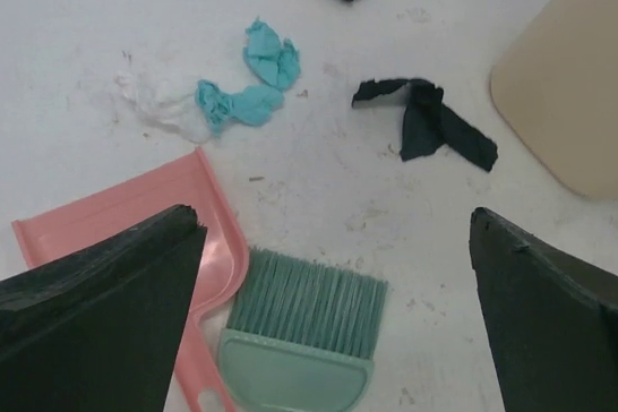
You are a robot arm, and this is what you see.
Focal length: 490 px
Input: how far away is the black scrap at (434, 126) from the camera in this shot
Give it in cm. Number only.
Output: 46.7
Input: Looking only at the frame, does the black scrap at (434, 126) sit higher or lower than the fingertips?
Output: higher
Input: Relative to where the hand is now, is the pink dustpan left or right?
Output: left
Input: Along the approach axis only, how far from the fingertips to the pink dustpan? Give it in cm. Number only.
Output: 11.4
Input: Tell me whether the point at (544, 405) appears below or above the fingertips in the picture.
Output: below
